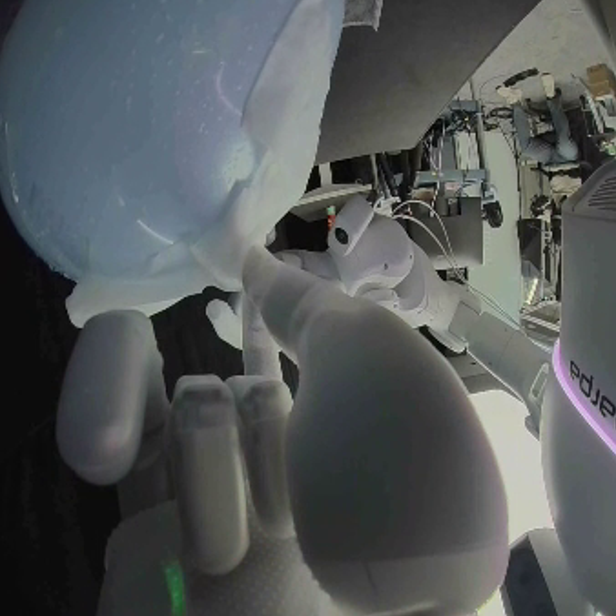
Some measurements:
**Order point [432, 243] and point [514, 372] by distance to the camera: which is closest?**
point [514, 372]

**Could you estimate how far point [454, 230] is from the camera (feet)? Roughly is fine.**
4

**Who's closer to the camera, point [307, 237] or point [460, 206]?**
point [460, 206]

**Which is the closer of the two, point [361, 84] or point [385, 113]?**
point [361, 84]

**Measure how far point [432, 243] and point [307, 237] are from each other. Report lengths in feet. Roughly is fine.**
5

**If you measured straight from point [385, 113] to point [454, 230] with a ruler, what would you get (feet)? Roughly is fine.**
4

